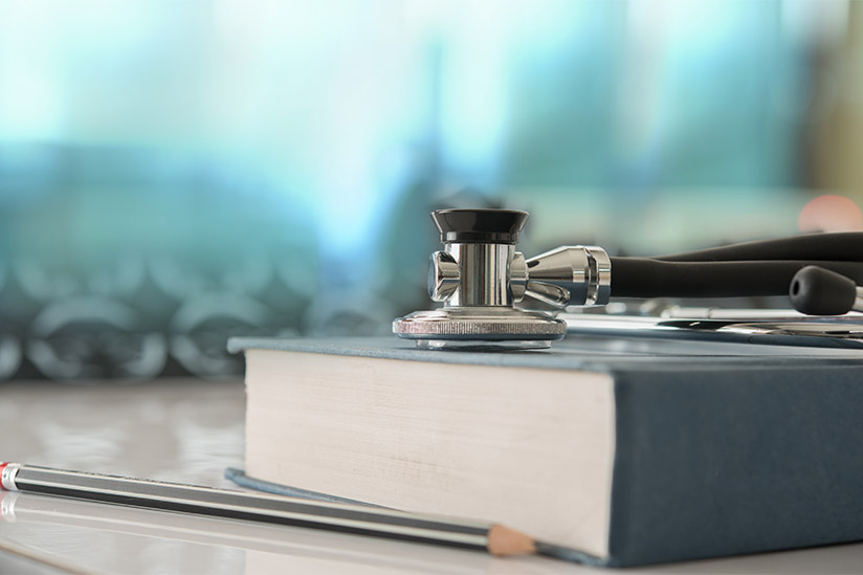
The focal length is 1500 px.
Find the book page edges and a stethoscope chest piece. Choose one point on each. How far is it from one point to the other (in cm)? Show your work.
Book page edges: at (441, 440), depth: about 37.0 cm
Stethoscope chest piece: at (483, 287), depth: about 39.5 cm
Difference across the image: about 3.9 cm
Depth difference = 39.5 - 37.0 = 2.5 cm
Distance = sqrt(difference across the image^2 + depth difference^2) = sqrt(3.9^2 + 2.5^2) = 4.6 cm
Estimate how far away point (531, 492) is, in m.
0.34
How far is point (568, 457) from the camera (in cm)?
33.5
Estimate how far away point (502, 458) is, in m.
0.35
